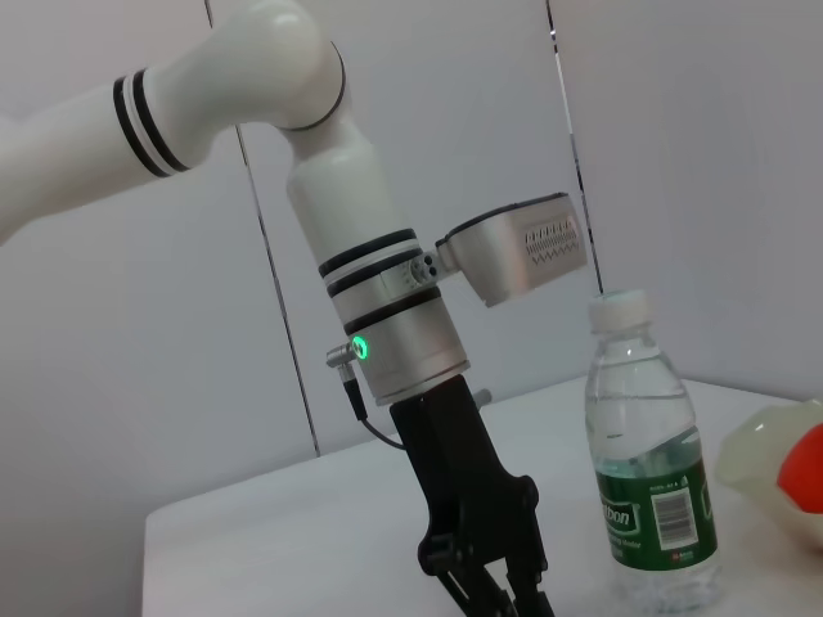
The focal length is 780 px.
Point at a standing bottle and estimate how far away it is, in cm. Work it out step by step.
Pixel: (643, 450)
Endpoints: (593, 464), (700, 442)
Apparent size = sqrt((700 - 593)^2 + (464 - 442)^2) = 109 px
Physical size ≈ 5.8 cm
Distance from the camera = focal length * physical size / apparent size = 780 * 5.8 / 109 = 41.5 cm
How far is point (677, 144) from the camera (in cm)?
81.5
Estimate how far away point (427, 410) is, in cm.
38.1
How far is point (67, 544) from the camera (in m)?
0.83
